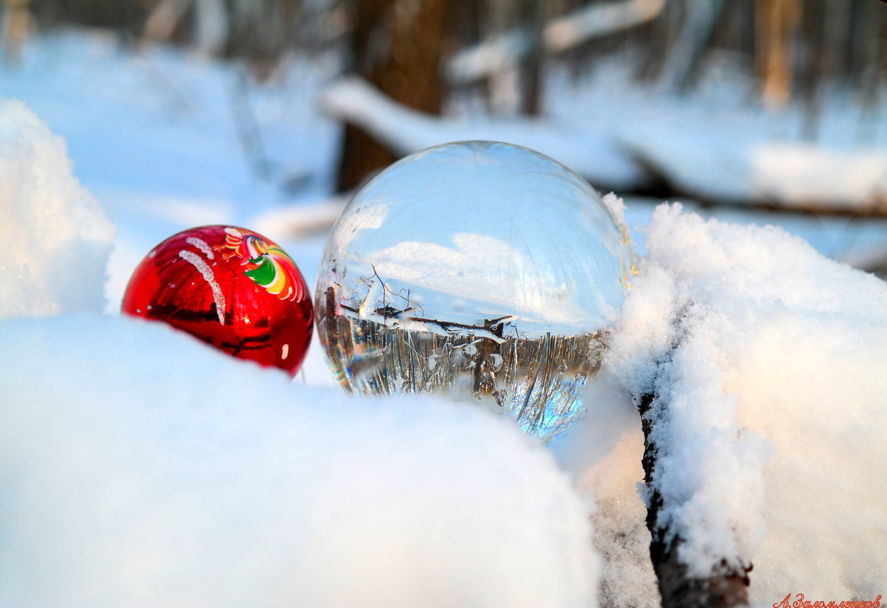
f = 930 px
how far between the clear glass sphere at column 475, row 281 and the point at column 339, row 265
4.8 centimetres
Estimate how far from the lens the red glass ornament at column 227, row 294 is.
31.8 centimetres
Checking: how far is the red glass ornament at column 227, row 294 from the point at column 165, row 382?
8.9 centimetres
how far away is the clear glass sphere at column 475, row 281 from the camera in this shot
27.8 centimetres
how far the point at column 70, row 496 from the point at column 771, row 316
19.1 centimetres
